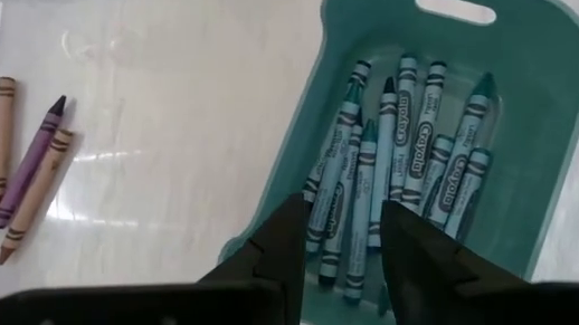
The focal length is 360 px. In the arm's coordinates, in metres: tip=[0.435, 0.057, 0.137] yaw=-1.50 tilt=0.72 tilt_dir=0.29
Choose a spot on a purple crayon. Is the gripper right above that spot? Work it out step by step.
Purple crayon: at (19, 182)
Spot straight below the gripper: (358, 241)
Offset right in the picture ≈ -0.213 m
Offset up in the picture ≈ 0.039 m
Picture right, in the arm's axes = (cos(yaw), sin(yaw)) = (cos(-1.50), sin(-1.50)) = (0.071, -0.997)
Picture up, in the arm's axes = (-sin(yaw), cos(yaw)) = (0.997, 0.071)
Move = offset right * picture right + offset up * picture up = -0.213 * (0.071, -0.997) + 0.039 * (0.997, 0.071) = (0.024, 0.215) m
Goal = tip + move = (0.435, 0.057) + (0.024, 0.215) = (0.459, 0.272) m
Length of the move = sqrt(0.024^2 + 0.215^2) = 0.216 m
Lined up (within 0.02 m)? 0.216 >= 0.02, so no
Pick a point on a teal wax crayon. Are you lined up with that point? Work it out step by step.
Teal wax crayon: at (478, 102)
Spot straight below the gripper: (358, 241)
Offset right in the picture ≈ 0.064 m
Offset up in the picture ≈ 0.067 m
Picture right, in the arm's axes = (cos(yaw), sin(yaw)) = (cos(-1.50), sin(-1.50)) = (0.071, -0.997)
Picture up, in the arm's axes = (-sin(yaw), cos(yaw)) = (0.997, 0.071)
Move = offset right * picture right + offset up * picture up = 0.064 * (0.071, -0.997) + 0.067 * (0.997, 0.071) = (0.071, -0.059) m
Goal = tip + move = (0.435, 0.057) + (0.071, -0.059) = (0.506, -0.002) m
Length of the move = sqrt(0.071^2 + (-0.059)^2) = 0.092 m
Lined up (within 0.02 m)? 0.092 >= 0.02, so no
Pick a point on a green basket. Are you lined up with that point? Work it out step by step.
Green basket: at (533, 47)
Spot straight below the gripper: (358, 241)
Offset right in the picture ≈ 0.077 m
Offset up in the picture ≈ 0.073 m
Picture right, in the arm's axes = (cos(yaw), sin(yaw)) = (cos(-1.50), sin(-1.50)) = (0.071, -0.997)
Picture up, in the arm's axes = (-sin(yaw), cos(yaw)) = (0.997, 0.071)
Move = offset right * picture right + offset up * picture up = 0.077 * (0.071, -0.997) + 0.073 * (0.997, 0.071) = (0.078, -0.072) m
Goal = tip + move = (0.435, 0.057) + (0.078, -0.072) = (0.513, -0.015) m
Length of the move = sqrt(0.078^2 + (-0.072)^2) = 0.106 m
Lined up (within 0.02 m)? 0.106 >= 0.02, so no
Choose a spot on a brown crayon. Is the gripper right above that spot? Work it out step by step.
Brown crayon: at (54, 156)
Spot straight below the gripper: (358, 241)
Offset right in the picture ≈ -0.189 m
Offset up in the picture ≈ 0.053 m
Picture right, in the arm's axes = (cos(yaw), sin(yaw)) = (cos(-1.50), sin(-1.50)) = (0.071, -0.997)
Picture up, in the arm's axes = (-sin(yaw), cos(yaw)) = (0.997, 0.071)
Move = offset right * picture right + offset up * picture up = -0.189 * (0.071, -0.997) + 0.053 * (0.997, 0.071) = (0.039, 0.192) m
Goal = tip + move = (0.435, 0.057) + (0.039, 0.192) = (0.474, 0.249) m
Length of the move = sqrt(0.039^2 + 0.192^2) = 0.196 m
Lined up (within 0.02 m)? 0.196 >= 0.02, so no
